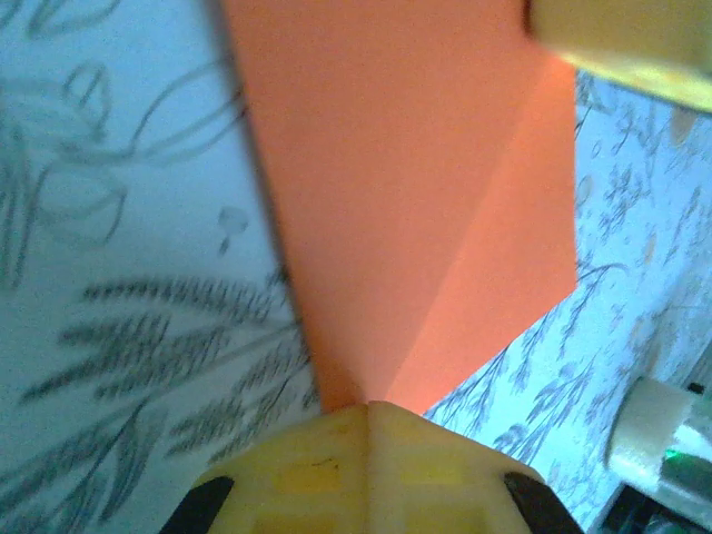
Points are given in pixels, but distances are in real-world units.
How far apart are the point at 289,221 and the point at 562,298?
0.373 ft

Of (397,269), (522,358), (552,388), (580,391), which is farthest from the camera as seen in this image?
(580,391)

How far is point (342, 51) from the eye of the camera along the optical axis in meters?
0.068

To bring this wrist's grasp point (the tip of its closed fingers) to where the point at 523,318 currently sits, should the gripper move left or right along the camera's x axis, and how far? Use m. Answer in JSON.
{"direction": "right", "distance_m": 0.048}

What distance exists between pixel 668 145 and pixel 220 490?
0.702 feet

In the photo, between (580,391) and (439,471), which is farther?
(580,391)

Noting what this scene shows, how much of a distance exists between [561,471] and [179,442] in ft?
0.642

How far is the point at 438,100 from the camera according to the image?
0.277 feet

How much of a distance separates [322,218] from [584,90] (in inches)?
3.79

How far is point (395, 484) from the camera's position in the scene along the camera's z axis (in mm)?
61

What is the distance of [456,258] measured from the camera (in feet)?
0.331

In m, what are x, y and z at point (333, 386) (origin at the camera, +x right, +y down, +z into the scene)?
(-0.005, 0.023, 0.085)

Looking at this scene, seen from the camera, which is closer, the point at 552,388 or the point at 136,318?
the point at 136,318

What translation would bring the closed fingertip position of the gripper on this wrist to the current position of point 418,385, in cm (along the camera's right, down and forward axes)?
(1.2, -0.6, 1.1)

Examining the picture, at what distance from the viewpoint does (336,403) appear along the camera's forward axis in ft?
0.286

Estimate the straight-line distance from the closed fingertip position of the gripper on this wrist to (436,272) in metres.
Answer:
0.037

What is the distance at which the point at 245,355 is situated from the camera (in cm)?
7.0

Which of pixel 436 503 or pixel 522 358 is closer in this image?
pixel 436 503

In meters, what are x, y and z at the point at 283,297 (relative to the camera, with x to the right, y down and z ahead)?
(-0.013, 0.005, 0.072)

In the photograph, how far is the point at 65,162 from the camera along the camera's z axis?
48mm

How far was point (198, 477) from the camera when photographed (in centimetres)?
7.0

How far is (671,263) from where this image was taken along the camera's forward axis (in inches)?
9.46

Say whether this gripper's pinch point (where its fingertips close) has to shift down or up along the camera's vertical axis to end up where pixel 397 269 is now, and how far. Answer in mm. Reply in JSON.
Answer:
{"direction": "up", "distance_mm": 34}

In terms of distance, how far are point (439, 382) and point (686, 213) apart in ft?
0.689

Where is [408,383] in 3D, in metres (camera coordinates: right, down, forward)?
(0.011, 0.027, 0.101)

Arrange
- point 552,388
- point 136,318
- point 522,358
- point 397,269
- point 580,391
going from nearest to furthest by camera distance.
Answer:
point 136,318
point 397,269
point 522,358
point 552,388
point 580,391
